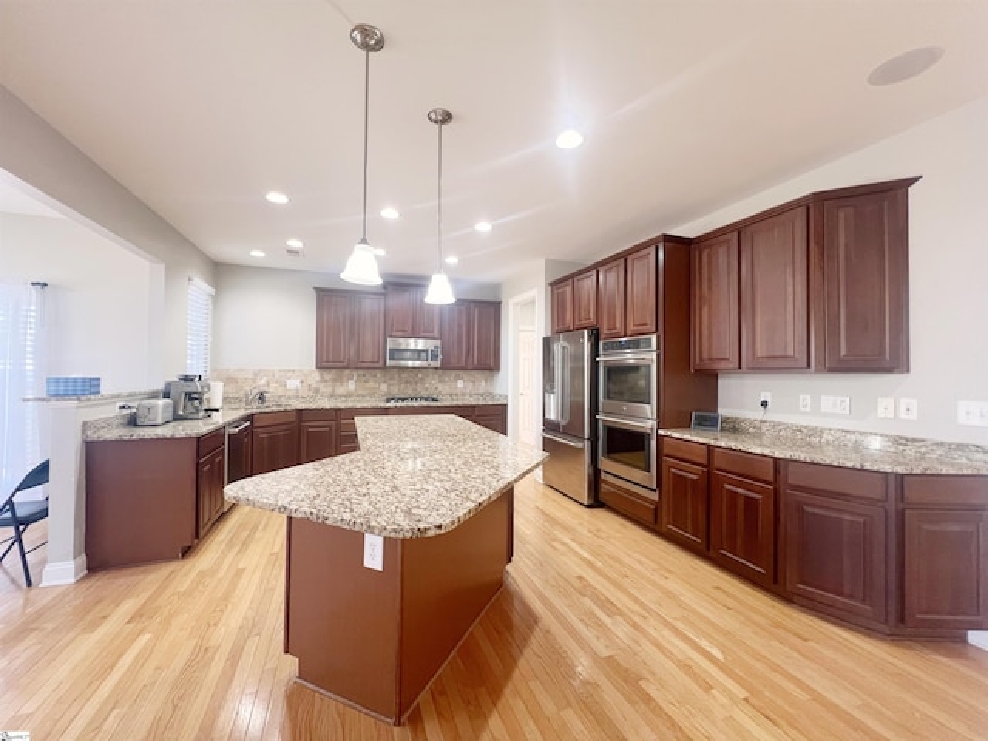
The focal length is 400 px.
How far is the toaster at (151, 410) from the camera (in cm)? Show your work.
Edges: (134, 412), (173, 412)
True span ≈ 28.6 cm
Apparent span = 173 − 134 = 39 px
Depth = focal length × true span ÷ apparent span = 400 × 28.6 ÷ 39 = 293.3 cm
